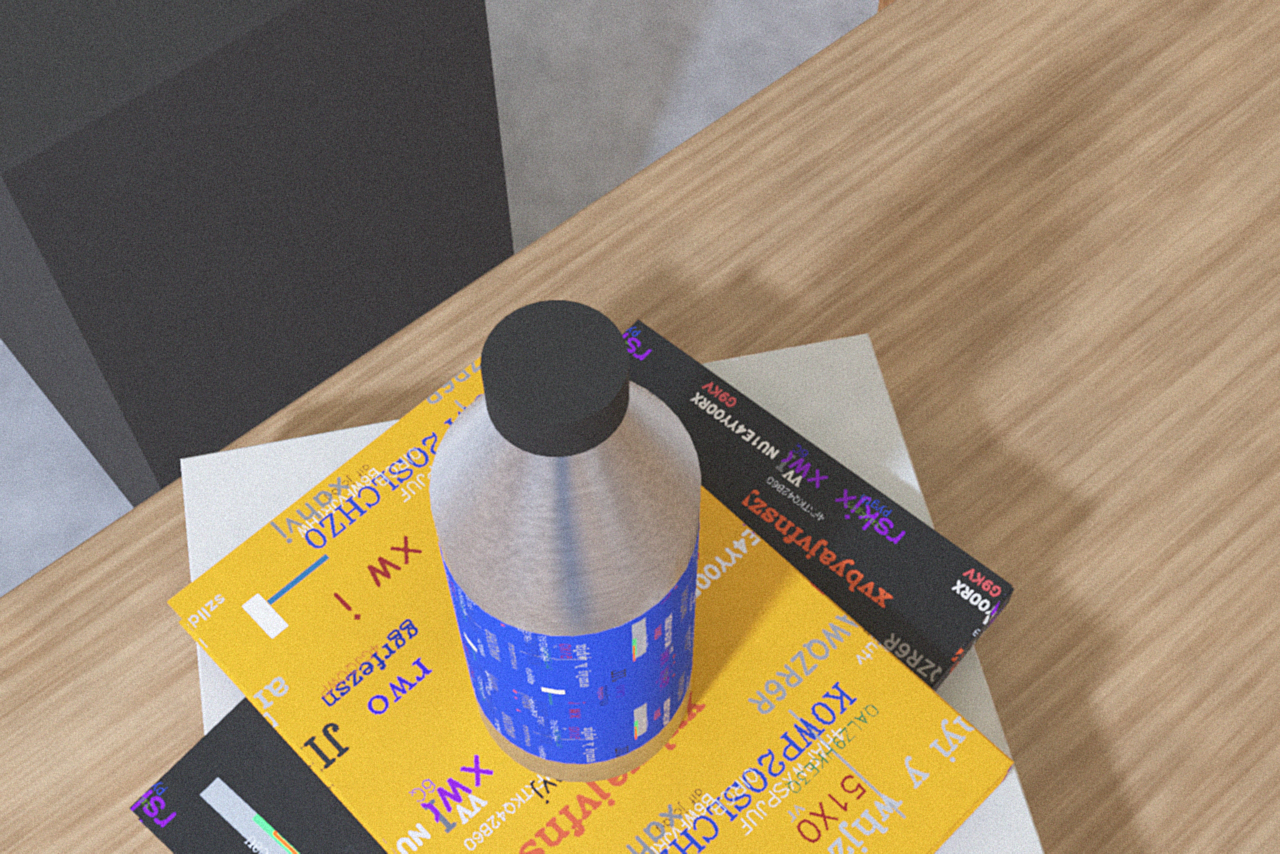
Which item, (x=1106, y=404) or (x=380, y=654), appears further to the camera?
(x=1106, y=404)

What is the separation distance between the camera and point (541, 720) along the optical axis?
435 mm

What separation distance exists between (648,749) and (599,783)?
0.057 ft

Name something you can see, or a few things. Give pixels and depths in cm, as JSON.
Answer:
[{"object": "bottle", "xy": [570, 546], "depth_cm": 36.5}]

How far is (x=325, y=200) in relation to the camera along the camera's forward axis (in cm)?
115.0

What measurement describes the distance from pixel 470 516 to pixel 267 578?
153 mm

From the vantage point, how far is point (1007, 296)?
0.65 meters

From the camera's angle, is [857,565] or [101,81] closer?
[857,565]

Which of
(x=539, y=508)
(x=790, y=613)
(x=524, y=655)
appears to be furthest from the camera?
(x=790, y=613)

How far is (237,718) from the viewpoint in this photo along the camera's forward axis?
1.635 feet

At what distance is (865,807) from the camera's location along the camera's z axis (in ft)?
1.53

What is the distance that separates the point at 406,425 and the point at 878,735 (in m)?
0.17

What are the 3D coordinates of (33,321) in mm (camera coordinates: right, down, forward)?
(-454, -79, 1282)

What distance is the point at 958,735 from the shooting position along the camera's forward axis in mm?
478

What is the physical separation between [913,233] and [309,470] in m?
0.26

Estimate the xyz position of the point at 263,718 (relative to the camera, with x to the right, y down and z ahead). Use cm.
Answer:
(-10.9, 8.5, 49.8)

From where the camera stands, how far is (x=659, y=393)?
554mm

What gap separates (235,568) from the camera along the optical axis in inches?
19.92
